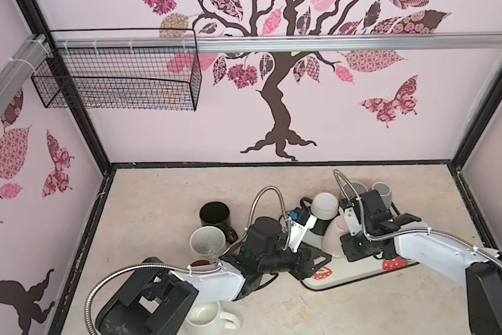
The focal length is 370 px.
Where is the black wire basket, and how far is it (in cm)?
(100, 69), 96.2 cm
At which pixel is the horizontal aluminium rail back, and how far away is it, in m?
(268, 42), 0.945 m
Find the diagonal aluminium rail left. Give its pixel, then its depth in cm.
(36, 51), 84.5 cm
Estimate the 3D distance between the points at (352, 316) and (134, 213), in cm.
68.0
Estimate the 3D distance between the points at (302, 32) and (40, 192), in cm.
77.6
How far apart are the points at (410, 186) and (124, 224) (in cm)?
88.5
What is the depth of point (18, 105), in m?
0.84
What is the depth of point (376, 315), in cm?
92.0
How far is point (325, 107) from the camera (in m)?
1.14
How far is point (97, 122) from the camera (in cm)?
112.5
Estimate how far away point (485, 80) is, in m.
1.08
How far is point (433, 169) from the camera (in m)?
1.22
